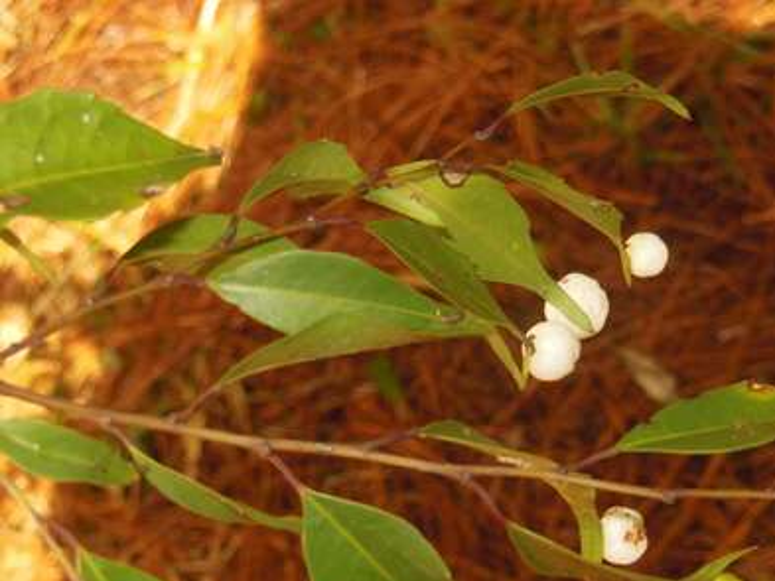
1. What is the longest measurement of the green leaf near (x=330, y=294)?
43 millimetres
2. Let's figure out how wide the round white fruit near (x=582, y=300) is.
10 millimetres
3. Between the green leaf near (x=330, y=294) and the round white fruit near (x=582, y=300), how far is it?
43 millimetres
